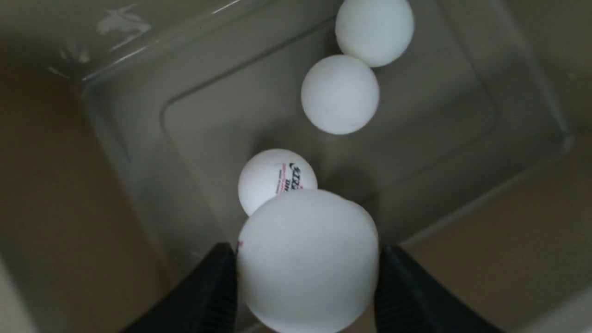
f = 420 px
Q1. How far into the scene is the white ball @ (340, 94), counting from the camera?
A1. It's about 20.5 centimetres away.

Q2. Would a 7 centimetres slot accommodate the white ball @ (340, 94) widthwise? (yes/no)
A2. Yes

